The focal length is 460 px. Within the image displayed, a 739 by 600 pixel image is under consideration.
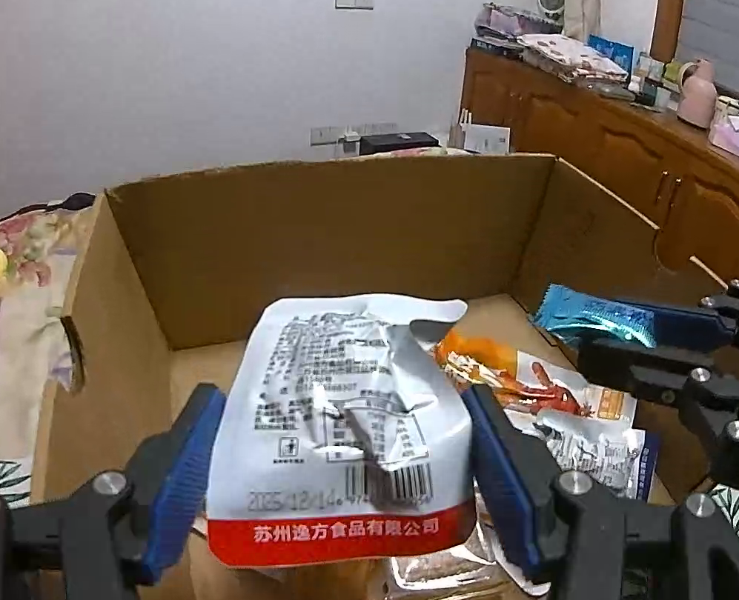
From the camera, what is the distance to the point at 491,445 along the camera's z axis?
0.098m

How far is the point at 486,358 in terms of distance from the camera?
0.289 m

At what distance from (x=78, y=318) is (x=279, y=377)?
0.090 m

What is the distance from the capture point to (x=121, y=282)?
8.35 inches

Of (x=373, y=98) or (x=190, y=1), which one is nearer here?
(x=190, y=1)

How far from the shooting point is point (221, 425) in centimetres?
11.0

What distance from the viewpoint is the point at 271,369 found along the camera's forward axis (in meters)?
0.121

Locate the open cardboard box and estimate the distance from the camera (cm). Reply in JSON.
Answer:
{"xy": [319, 220], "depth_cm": 27.2}

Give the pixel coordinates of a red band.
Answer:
(342, 532)

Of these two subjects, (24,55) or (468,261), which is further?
(24,55)

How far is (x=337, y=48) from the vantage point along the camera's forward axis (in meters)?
1.688

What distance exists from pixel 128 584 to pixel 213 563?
161mm

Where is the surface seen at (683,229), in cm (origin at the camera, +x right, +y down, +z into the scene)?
(100.2, -20.7, 118.8)

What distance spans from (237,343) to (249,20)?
163.3 centimetres

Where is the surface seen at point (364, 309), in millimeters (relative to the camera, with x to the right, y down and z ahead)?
(-2, 3, 140)

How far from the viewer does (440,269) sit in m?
0.332

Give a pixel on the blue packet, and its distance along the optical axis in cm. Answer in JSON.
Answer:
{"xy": [595, 316], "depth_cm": 16.0}

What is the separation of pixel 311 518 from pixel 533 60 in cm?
190.2

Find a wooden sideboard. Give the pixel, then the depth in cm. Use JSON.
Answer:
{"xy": [647, 168], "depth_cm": 126.1}

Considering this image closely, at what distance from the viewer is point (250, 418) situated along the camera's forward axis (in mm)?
110

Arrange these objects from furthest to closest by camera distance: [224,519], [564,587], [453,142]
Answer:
[453,142] > [224,519] > [564,587]
